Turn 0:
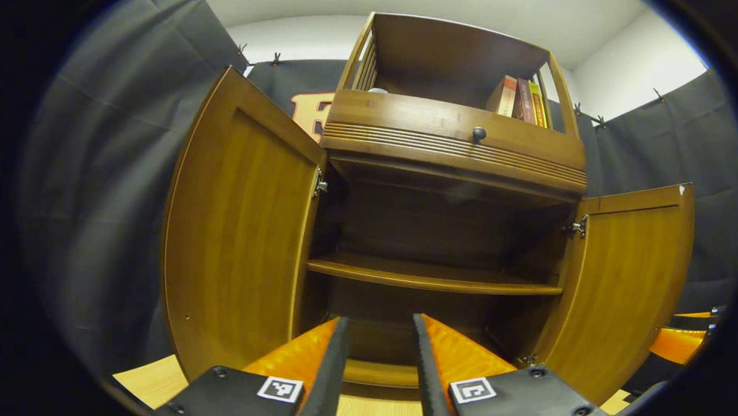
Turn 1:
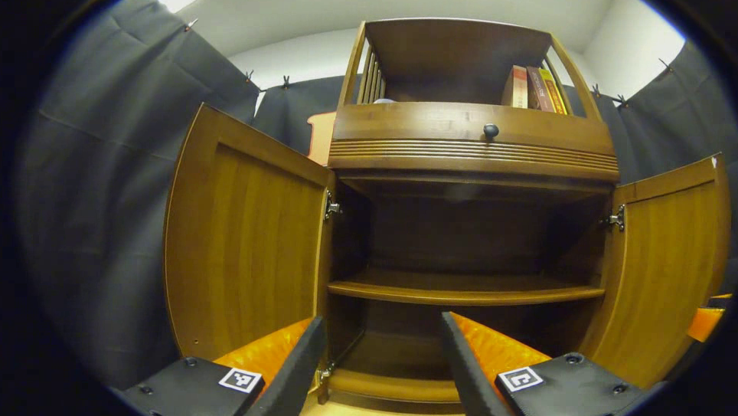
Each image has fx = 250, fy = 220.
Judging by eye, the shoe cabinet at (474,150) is 37 centimetres from the camera.
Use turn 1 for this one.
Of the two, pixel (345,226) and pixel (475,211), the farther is pixel (475,211).
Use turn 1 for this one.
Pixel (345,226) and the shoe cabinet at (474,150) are 29 centimetres apart.
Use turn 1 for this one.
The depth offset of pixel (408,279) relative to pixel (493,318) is -13 centimetres.
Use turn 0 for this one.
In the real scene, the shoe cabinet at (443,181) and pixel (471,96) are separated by 65 centimetres, point to point.
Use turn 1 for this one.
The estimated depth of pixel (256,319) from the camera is 25 centimetres.
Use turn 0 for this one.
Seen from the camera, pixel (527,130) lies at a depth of 41 centimetres.
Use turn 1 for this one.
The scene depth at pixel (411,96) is 83 centimetres.
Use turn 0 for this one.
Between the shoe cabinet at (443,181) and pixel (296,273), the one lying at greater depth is the shoe cabinet at (443,181).
